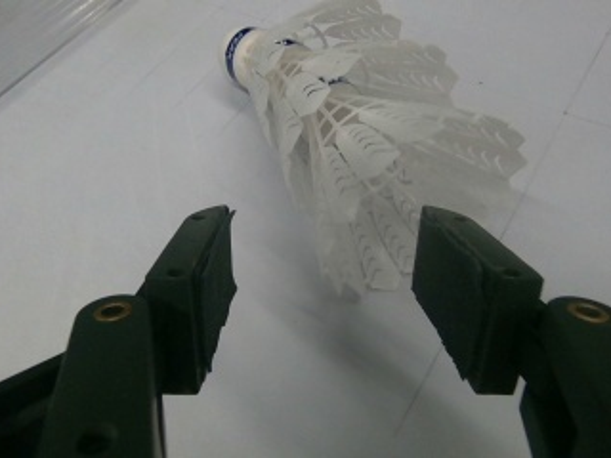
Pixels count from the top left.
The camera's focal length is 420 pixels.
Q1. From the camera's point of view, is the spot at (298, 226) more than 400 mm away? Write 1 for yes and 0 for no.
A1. 0

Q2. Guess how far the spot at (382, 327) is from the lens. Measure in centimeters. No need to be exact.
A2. 13 cm

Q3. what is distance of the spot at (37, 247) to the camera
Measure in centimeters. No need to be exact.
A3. 16 cm

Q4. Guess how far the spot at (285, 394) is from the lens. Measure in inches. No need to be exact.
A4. 5 in

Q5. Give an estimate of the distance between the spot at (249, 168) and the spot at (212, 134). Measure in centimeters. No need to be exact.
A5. 3 cm

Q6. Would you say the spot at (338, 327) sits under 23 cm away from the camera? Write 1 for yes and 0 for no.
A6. 1

